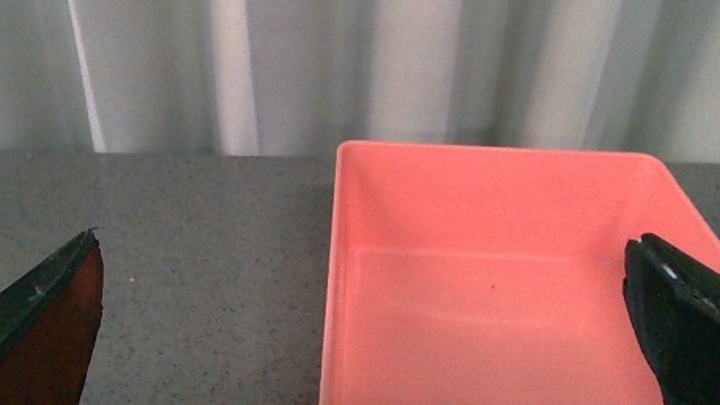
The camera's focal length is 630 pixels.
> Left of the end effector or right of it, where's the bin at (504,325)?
Right
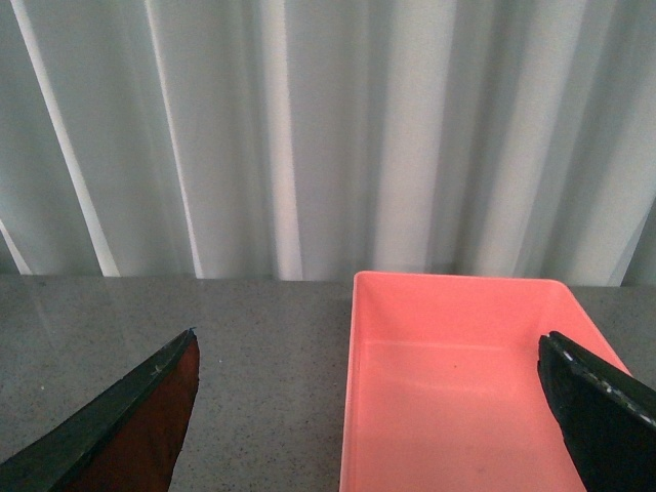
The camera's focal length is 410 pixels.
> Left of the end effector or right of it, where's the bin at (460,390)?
Right
